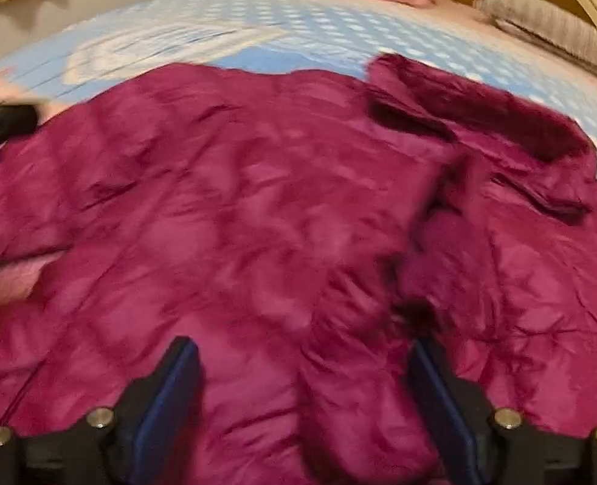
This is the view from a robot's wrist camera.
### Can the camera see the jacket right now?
yes

